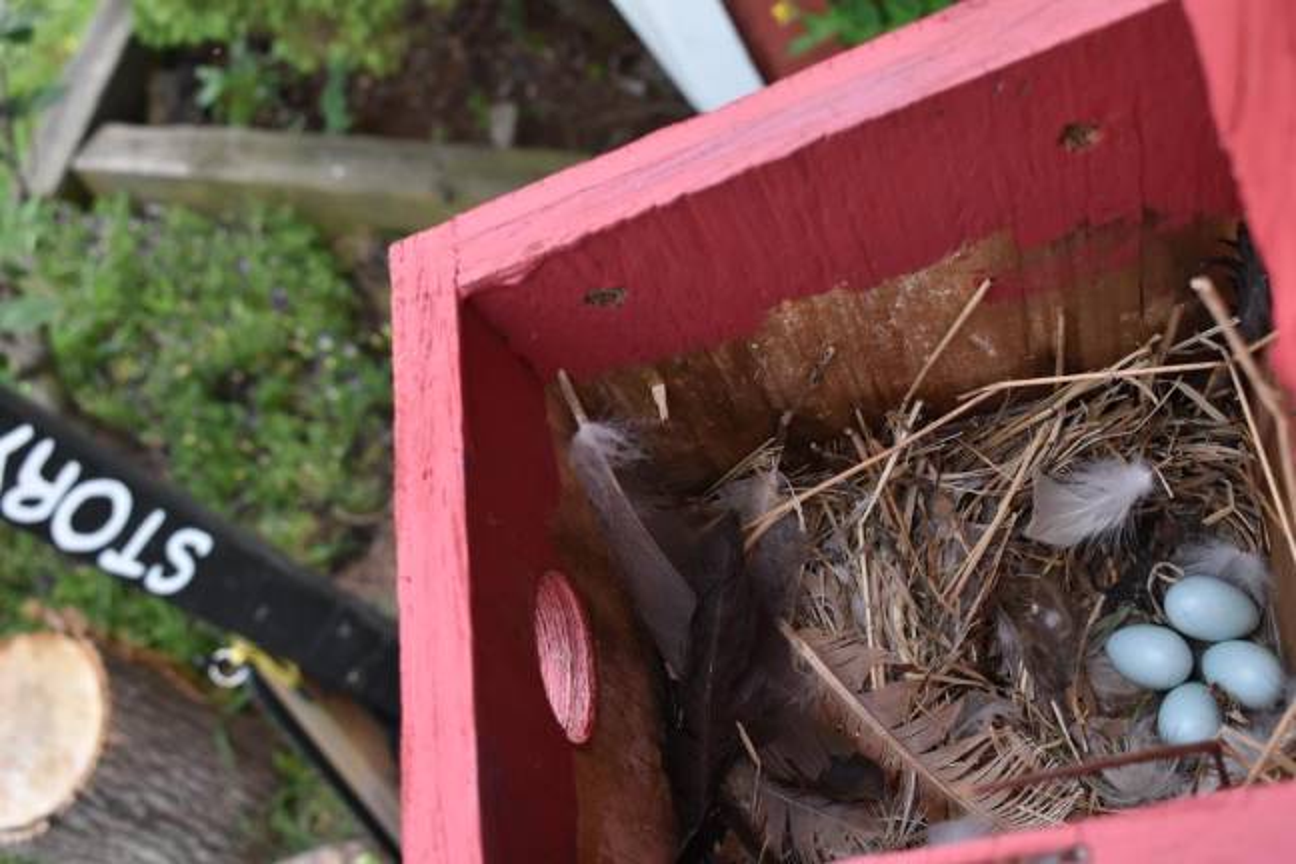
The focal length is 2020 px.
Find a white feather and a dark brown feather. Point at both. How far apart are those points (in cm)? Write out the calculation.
White feather: at (635, 541), depth ≈ 44.0 cm
Dark brown feather: at (713, 683), depth ≈ 43.2 cm
Difference in the image plane ≈ 3.4 cm
Depth difference = 44.0 - 43.2 = 0.8 cm
Distance = √(difference in the image plane² + depth difference²) = √(3.4² + 0.8²) = 3.5 cm
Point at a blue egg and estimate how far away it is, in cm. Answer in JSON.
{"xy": [1211, 609], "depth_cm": 43.8}
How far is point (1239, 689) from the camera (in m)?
0.434
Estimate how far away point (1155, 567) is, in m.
0.461
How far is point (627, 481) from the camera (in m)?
0.440
